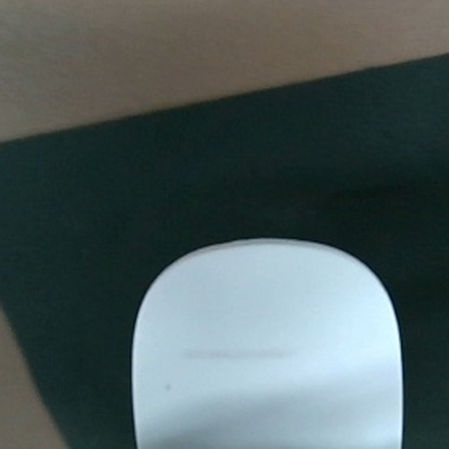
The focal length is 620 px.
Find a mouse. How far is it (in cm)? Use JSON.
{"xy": [270, 374], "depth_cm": 12.9}
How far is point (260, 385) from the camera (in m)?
0.130
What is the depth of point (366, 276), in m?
0.126
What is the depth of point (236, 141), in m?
0.158
